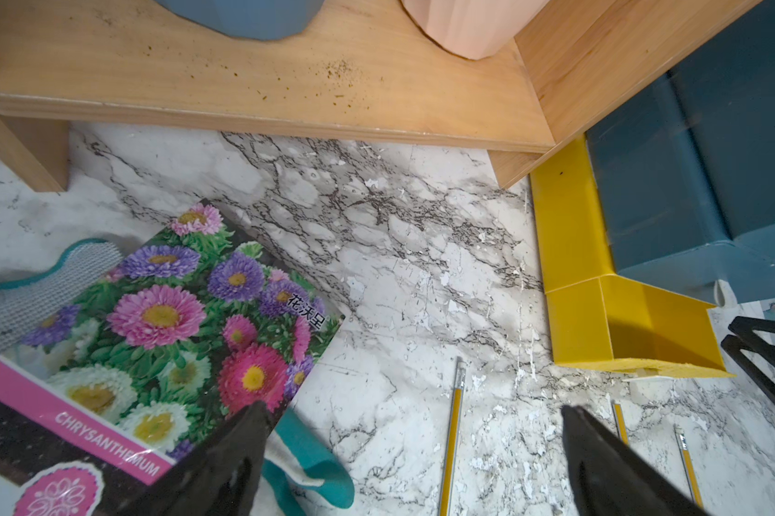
> Check whether the flower seed packet at 156,326 sits less than 28 cm away from the jaw tips.
A. No B. Yes
B
